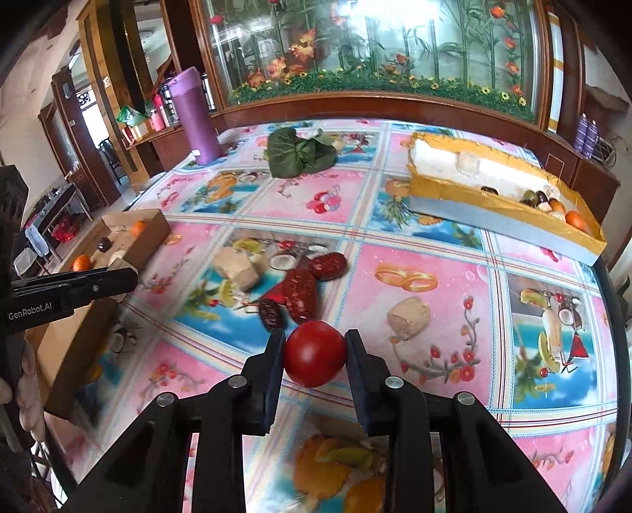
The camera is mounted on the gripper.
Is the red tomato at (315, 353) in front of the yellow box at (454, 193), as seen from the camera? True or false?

true

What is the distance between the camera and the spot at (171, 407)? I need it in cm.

5.8 cm

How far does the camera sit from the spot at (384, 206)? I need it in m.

0.255 m

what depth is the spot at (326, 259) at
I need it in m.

0.193 m

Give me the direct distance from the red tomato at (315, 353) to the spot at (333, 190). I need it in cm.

23.7 cm

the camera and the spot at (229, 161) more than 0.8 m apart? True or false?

false

